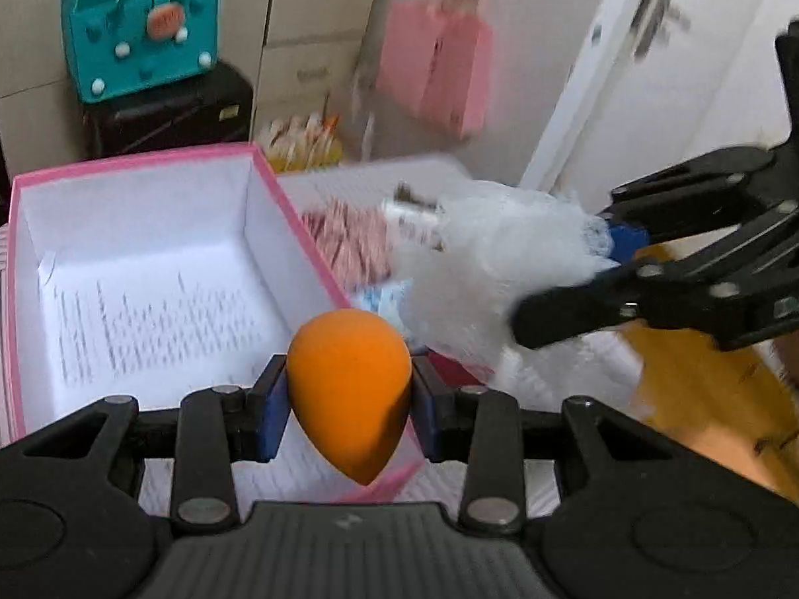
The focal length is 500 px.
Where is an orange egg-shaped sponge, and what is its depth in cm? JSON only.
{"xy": [349, 362], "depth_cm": 13.0}
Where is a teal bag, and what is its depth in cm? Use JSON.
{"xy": [147, 28], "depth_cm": 76.1}
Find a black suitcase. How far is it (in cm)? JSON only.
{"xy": [202, 109], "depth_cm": 93.6}
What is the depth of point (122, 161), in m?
0.35
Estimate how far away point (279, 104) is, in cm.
136.3
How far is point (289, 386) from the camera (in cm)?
13.8
